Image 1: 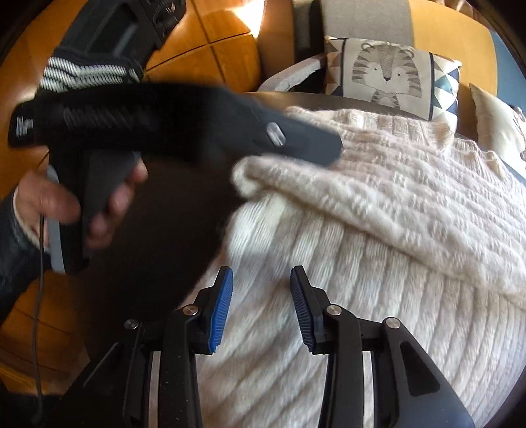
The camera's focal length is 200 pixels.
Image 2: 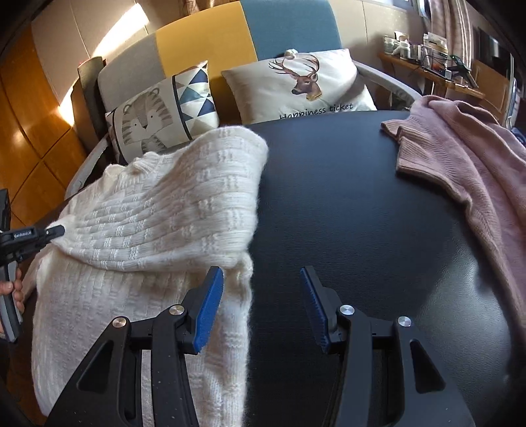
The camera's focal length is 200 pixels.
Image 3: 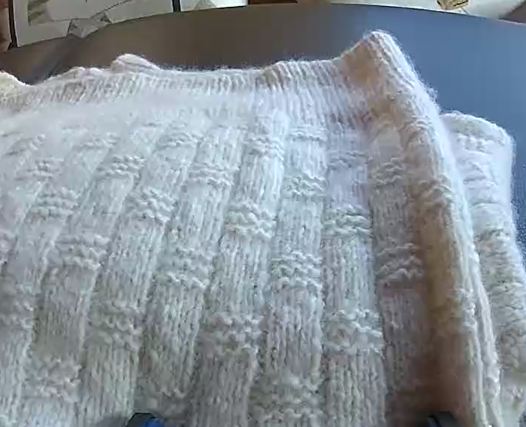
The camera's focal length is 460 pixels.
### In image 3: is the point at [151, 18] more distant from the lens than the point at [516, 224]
yes

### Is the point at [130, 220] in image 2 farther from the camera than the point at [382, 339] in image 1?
yes

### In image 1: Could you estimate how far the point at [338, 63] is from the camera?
~531 millimeters

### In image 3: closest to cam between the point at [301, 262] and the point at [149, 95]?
the point at [301, 262]

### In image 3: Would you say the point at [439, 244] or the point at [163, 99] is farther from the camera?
the point at [163, 99]

